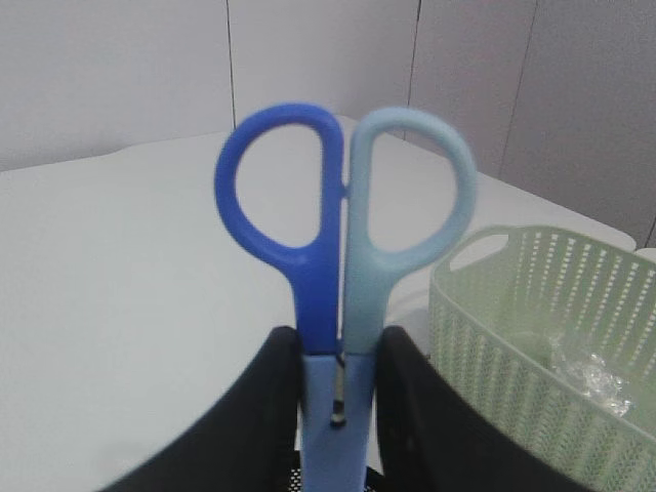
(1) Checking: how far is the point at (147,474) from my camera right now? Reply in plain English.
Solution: That's 0.06 metres.
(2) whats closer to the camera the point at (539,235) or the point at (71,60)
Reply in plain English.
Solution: It's the point at (539,235).
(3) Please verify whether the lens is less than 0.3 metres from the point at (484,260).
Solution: No.
